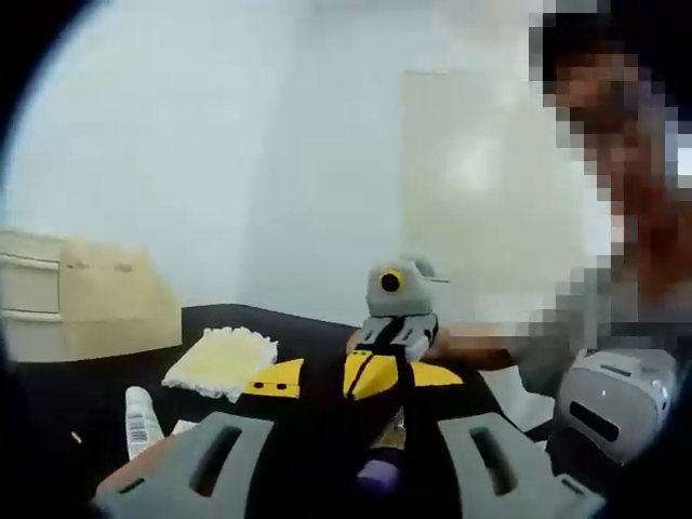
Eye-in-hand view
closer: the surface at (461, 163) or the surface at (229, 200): surface at (461, 163)
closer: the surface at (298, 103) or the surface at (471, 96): surface at (471, 96)
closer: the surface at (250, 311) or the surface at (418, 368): surface at (418, 368)
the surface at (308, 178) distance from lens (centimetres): 66.4
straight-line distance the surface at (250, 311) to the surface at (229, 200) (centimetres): 34.8
